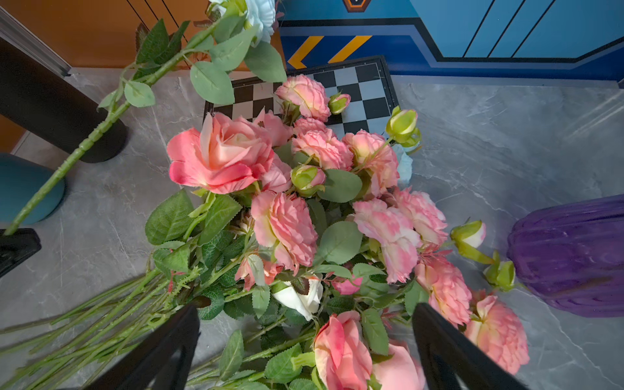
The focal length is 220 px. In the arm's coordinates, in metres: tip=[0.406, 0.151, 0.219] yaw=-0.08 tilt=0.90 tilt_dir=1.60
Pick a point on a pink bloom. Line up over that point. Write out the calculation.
Pink bloom: at (382, 222)
Spot straight below the gripper: (327, 303)
Gap right in the picture: about 0.054 m
Gap up in the picture: about 0.061 m
Picture right, in the arm's axes = (cos(yaw), sin(yaw)) = (cos(-0.08), sin(-0.08)) = (0.997, -0.080)
Picture up, in the arm's axes = (-sin(yaw), cos(yaw)) = (0.080, 0.997)
Move = gap right * picture right + gap up * picture up = 0.054 * (0.997, -0.080) + 0.061 * (0.080, 0.997) = (0.059, 0.056) m
Goal = tip + move = (0.406, 0.151) + (0.059, 0.056) = (0.465, 0.207) m
Length of the move = sqrt(0.059^2 + 0.056^2) = 0.081 m
Lined up to begin with (within 0.02 m)? 0.081 >= 0.02, so no
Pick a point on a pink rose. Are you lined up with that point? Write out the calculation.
Pink rose: at (222, 159)
Spot straight below the gripper: (327, 303)
Gap right in the picture: about -0.062 m
Gap up in the picture: about 0.087 m
Picture right, in the arm's axes = (cos(yaw), sin(yaw)) = (cos(-0.08), sin(-0.08)) = (0.997, -0.080)
Picture up, in the arm's axes = (-sin(yaw), cos(yaw)) = (0.080, 0.997)
Move = gap right * picture right + gap up * picture up = -0.062 * (0.997, -0.080) + 0.087 * (0.080, 0.997) = (-0.055, 0.092) m
Goal = tip + move = (0.406, 0.151) + (-0.055, 0.092) = (0.351, 0.243) m
Length of the move = sqrt((-0.055)^2 + 0.092^2) = 0.107 m
Lined up (within 0.02 m)? 0.107 >= 0.02, so no
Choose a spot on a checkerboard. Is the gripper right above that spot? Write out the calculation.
Checkerboard: at (358, 77)
Spot straight below the gripper: (327, 303)
Gap right in the picture: about 0.063 m
Gap up in the picture: about 0.314 m
Picture right, in the arm's axes = (cos(yaw), sin(yaw)) = (cos(-0.08), sin(-0.08)) = (0.997, -0.080)
Picture up, in the arm's axes = (-sin(yaw), cos(yaw)) = (0.080, 0.997)
Move = gap right * picture right + gap up * picture up = 0.063 * (0.997, -0.080) + 0.314 * (0.080, 0.997) = (0.088, 0.308) m
Goal = tip + move = (0.406, 0.151) + (0.088, 0.308) = (0.494, 0.459) m
Length of the move = sqrt(0.088^2 + 0.308^2) = 0.320 m
Lined up (within 0.02 m)? 0.320 >= 0.02, so no
